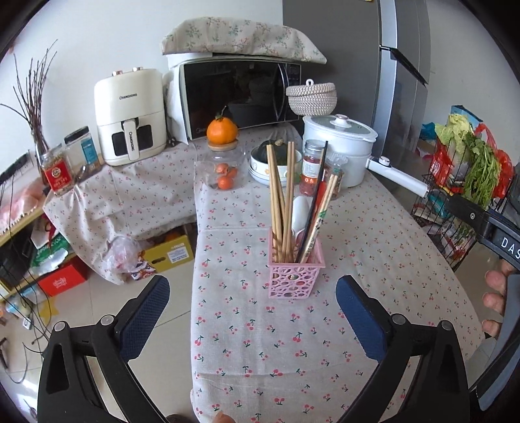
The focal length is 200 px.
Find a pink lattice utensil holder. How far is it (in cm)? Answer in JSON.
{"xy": [289, 279], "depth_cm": 27.9}
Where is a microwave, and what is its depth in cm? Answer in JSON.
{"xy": [246, 87], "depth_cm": 54.5}
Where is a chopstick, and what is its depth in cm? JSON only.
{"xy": [309, 243], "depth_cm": 28.8}
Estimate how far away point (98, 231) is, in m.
0.527
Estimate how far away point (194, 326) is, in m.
0.279
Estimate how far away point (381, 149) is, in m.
0.646
